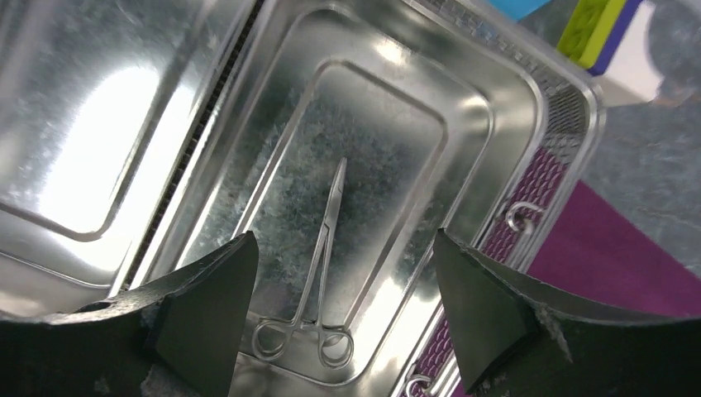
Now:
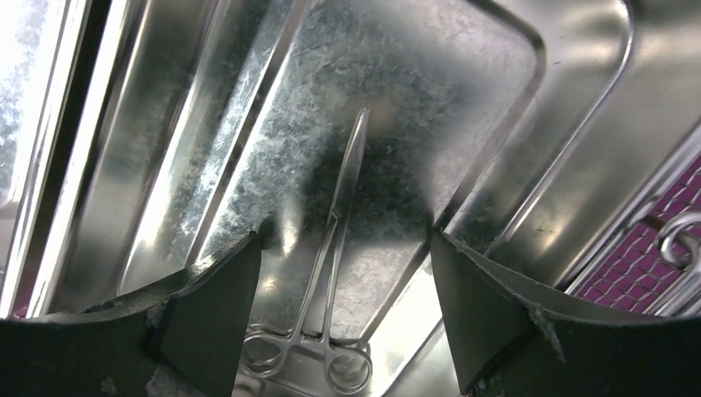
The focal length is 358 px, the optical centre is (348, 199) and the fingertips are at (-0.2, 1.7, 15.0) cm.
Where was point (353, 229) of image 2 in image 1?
[338, 238]
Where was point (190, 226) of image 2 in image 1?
[224, 240]
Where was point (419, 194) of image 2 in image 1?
[379, 213]
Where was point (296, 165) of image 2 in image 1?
[300, 195]
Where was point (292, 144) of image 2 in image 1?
[298, 181]
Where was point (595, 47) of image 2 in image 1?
[473, 123]
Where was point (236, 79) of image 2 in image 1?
[263, 142]
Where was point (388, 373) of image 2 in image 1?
[365, 351]
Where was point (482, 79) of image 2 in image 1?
[412, 141]
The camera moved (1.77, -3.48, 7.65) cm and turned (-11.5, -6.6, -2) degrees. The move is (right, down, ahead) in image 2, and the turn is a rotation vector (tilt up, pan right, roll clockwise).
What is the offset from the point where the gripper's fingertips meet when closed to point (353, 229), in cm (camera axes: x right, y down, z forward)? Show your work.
Match in image 1: (338, 238)
Lens distortion: small
Corrected for the turn = (338, 238) rotated by (11.5, 6.6, 2) degrees = (379, 166)
Shift in y = 166 − 229 = -63 px
Pixels from centre = 166 − 199 = -33 px
Depth = (focal length × move down − pixels from centre × move ahead) / shift = (358 × (-3.48) − (-33) × 7.65) / (-63) = (-1245.84 − (-252.45)) / (-63) = -993.39 / (-63) = 15.8 cm
Right of the camera = (x − centre x) × depth / focal length = (353 − 348) × 15.8 / 358 = 0.2 cm
Down from the camera = (y − centre y) × depth / focal length = (229 − 199) × 15.8 / 358 = 1.3 cm
From the fingertips = (right, down, depth) − fingertips = (0.2, 1.3, 15.8) − (-0.2, 1.7, 15.0) = (0.4, -0.4, 0.8) cm
Would the fingertips close on that exact spot? maybe
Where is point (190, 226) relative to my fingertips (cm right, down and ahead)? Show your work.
Match in image 1: (224, 240)
Lens distortion: small
Corrected for the turn = (224, 240) rotated by (11.5, 6.6, 2) degrees = (269, 164)
Shift in x = 269 − 190 = 79 px
Pixels from centre = 269 − 348 = -79 px
Depth = (focal length × move right − pixels from centre × move ahead) / shift = (358 × 1.77 − (-79) × 7.65) / 79 = (633.66 − (-604.35)) / 79 = 1238.01 / 79 = 15.7 cm
Right of the camera = (x − centre x) × depth / focal length = (190 − 348) × 15.7 / 358 = -6.9 cm
Down from the camera = (y − centre y) × depth / focal length = (226 − 199) × 15.7 / 358 = 1.2 cm
From the fingertips = (right, down, depth) − fingertips = (-6.9, 1.2, 15.7) − (-0.2, 1.7, 15.0) = (-6.7, -0.5, 0.7) cm
Would the fingertips close on that exact spot? no
